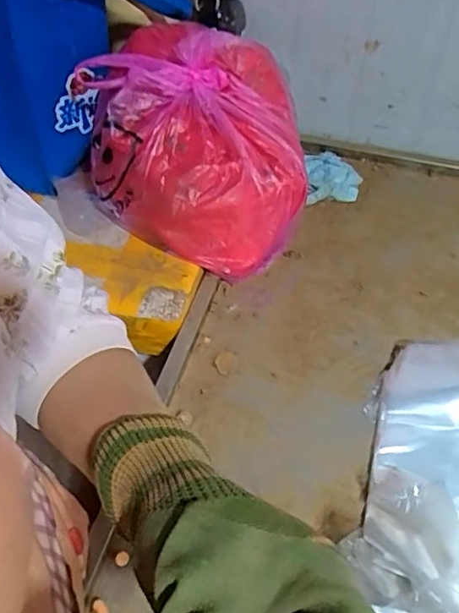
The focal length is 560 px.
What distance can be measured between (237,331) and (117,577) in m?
0.289

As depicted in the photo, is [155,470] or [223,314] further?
[223,314]

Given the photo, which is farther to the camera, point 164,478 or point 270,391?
point 270,391

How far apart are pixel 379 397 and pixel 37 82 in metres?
0.554

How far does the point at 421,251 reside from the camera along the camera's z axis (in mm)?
746

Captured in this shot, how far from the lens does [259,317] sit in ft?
2.215

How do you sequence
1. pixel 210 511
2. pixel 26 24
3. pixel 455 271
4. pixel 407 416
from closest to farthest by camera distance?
1. pixel 210 511
2. pixel 407 416
3. pixel 26 24
4. pixel 455 271

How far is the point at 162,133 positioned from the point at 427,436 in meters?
0.435

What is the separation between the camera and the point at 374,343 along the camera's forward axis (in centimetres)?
65.2

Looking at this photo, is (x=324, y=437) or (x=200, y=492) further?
(x=324, y=437)

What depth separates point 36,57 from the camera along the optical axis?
0.667m

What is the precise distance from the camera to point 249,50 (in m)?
0.655

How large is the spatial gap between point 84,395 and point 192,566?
0.528 feet

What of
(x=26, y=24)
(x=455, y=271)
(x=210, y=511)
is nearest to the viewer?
(x=210, y=511)

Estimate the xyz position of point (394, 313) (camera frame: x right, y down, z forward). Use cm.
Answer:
(19.9, 0.8, 68.3)

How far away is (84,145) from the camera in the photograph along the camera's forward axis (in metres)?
0.771

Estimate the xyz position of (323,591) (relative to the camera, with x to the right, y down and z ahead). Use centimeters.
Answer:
(3.3, 10.0, 19.9)

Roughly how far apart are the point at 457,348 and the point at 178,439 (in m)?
0.406

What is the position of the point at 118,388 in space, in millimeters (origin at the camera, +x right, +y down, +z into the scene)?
(-66, 49, 333)

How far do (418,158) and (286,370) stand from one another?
17.46 inches

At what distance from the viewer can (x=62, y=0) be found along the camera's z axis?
2.051 ft

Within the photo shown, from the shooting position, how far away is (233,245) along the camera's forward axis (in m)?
0.674

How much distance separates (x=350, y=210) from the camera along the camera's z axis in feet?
2.658
